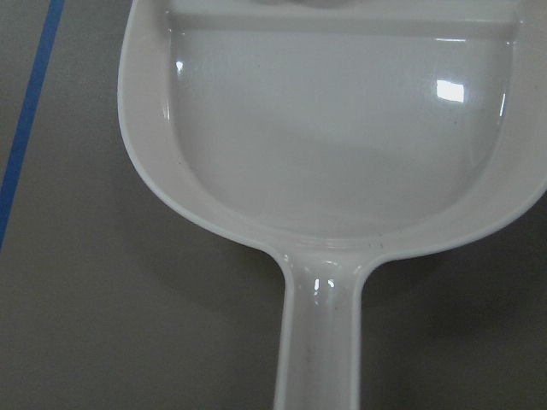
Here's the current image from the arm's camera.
[INFO] the point at (x=283, y=81) depth estimate: 23.9 cm
[INFO] true distance the point at (x=412, y=37) to the point at (x=283, y=81): 8.1 cm
[INFO] the point at (x=79, y=308) camera depth: 23.0 cm
[INFO] Distance (the point at (x=363, y=83), the point at (x=394, y=206)): 7.5 cm
